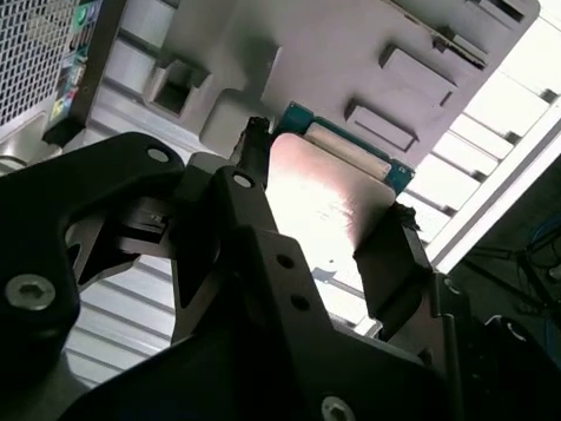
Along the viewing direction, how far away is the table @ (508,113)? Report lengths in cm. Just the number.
36.0
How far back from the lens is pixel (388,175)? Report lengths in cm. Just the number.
14.3
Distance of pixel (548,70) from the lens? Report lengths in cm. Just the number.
34.1
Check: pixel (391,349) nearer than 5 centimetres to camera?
No.
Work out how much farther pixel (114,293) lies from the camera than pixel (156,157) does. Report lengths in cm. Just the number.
37.4
